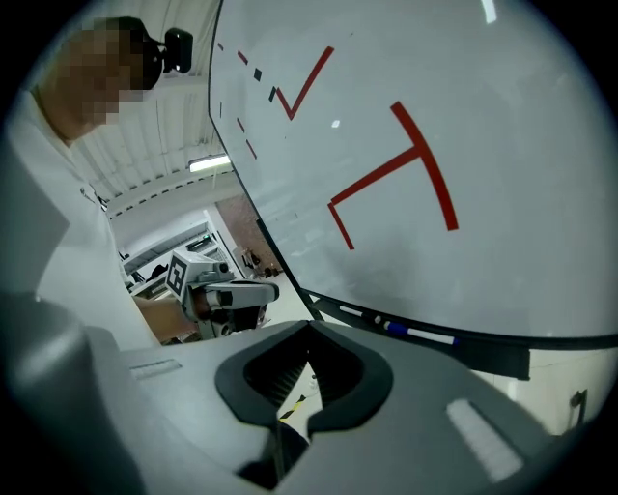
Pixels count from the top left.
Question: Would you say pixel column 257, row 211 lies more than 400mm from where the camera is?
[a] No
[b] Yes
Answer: [b] Yes

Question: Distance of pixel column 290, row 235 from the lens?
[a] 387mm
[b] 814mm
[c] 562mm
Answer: [a] 387mm

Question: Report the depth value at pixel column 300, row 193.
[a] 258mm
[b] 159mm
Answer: [a] 258mm

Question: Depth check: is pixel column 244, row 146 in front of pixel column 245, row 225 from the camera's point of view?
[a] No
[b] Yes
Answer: [b] Yes

